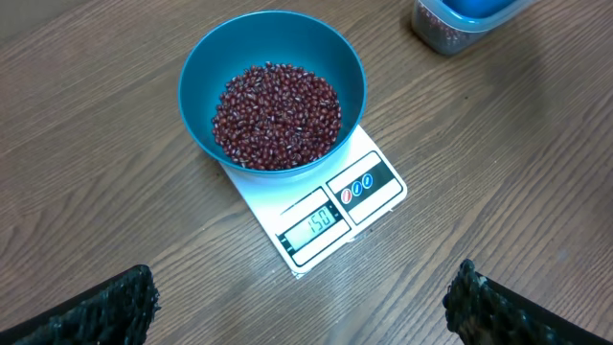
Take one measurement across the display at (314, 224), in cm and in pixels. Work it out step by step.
Real size ≈ 5.2 cm
Opposite edges: (289, 243), (330, 213)
Apparent size = √((330 - 289)² + (243 - 213)²) = 51 px
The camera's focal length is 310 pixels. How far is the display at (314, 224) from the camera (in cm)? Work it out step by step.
Depth = focal length · real size / apparent size = 310 · 5.2 / 51 = 31.6 cm
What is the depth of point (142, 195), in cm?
34.4
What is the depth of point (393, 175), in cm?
34.0
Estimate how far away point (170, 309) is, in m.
0.306
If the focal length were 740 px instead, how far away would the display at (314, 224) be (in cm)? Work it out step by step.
Depth = focal length · real size / apparent size = 740 · 5.2 / 51 = 75.5 cm
